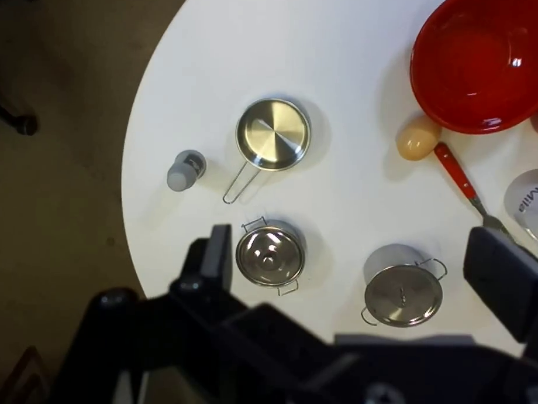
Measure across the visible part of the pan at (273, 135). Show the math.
Actual size ≈ 8.6 cm
Opposite edges: (238, 148), (300, 160)
Size in the image = sqrt((300 - 238)^2 + (160 - 148)^2) = 63 px
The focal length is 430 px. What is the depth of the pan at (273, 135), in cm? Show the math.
Distance = focal length * actual size / size in the image = 430 * 8.6 / 63 = 58.7 cm
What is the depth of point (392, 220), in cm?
60.8
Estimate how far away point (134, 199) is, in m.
0.657
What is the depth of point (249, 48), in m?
0.551
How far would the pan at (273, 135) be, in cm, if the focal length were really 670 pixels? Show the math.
Distance = focal length * actual size / size in the image = 670 * 8.6 / 63 = 91.5 cm
